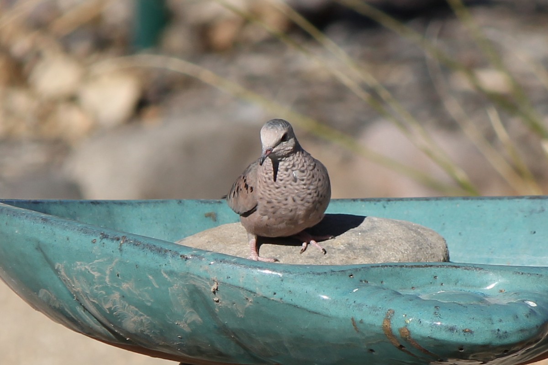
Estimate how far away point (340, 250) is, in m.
6.16
